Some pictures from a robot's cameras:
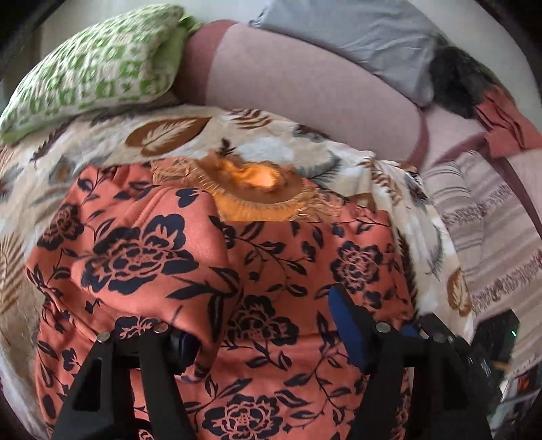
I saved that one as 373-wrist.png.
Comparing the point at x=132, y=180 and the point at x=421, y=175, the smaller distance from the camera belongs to the point at x=132, y=180.
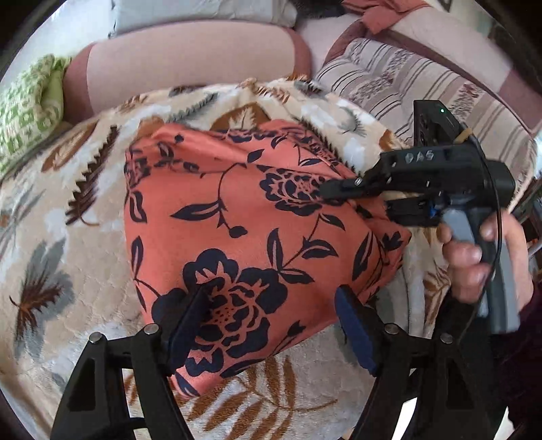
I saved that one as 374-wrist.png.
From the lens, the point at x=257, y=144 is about 21.5 cm away.
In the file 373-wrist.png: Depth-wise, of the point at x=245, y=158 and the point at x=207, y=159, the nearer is the point at x=207, y=159.
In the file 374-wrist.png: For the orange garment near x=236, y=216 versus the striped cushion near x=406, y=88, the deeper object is the striped cushion.
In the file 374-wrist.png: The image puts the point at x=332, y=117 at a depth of 38.6 cm.
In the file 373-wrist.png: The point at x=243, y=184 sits 28.3 cm from the camera.
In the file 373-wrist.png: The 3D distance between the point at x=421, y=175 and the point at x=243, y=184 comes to 65.8 cm.
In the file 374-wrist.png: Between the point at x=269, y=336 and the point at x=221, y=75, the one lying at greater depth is the point at x=221, y=75.
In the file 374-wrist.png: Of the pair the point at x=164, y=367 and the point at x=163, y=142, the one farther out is the point at x=163, y=142.
